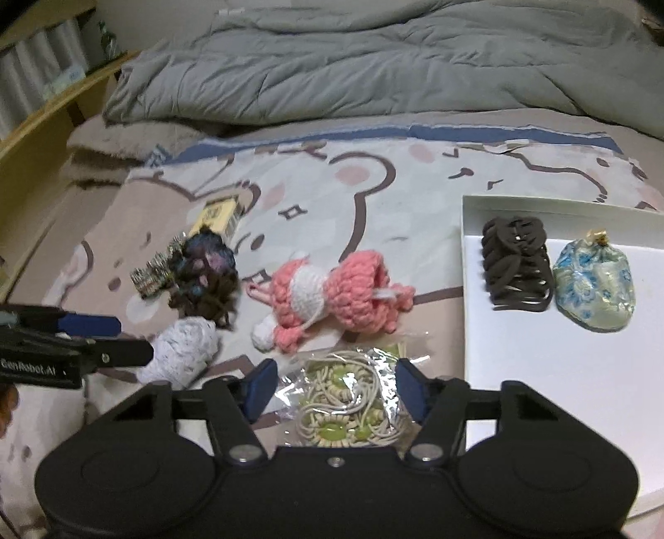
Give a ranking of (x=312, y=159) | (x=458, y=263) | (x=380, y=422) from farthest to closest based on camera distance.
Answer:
1. (x=312, y=159)
2. (x=458, y=263)
3. (x=380, y=422)

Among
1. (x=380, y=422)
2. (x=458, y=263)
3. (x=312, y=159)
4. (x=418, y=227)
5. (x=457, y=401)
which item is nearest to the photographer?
(x=457, y=401)

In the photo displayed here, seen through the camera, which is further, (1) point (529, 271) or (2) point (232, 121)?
(2) point (232, 121)

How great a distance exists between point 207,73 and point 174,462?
0.724m

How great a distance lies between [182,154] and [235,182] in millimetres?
187

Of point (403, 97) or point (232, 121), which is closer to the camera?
point (403, 97)

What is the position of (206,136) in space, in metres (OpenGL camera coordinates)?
(-0.309, 0.356, -0.612)

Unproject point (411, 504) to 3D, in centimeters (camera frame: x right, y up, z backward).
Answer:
(1.2, -3.7, -4.2)

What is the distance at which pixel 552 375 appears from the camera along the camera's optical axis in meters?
0.185

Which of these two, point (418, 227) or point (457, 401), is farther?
point (418, 227)

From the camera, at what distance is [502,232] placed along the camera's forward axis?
0.733ft

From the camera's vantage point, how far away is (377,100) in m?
0.524

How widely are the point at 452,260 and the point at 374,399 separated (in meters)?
0.156

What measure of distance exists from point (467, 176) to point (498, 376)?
0.255 metres

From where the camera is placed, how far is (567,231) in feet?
0.812

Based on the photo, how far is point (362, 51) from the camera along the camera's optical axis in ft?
1.770

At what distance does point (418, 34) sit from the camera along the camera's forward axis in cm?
56.9

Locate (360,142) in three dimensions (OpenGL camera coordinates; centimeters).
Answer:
(3.1, 21.7, -42.1)

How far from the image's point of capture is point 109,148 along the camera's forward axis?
51.7 cm

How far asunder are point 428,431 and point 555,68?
74.8cm

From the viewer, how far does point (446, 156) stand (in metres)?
0.372

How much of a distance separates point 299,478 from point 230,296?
260 millimetres

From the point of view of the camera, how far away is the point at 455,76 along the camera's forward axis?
0.474 metres
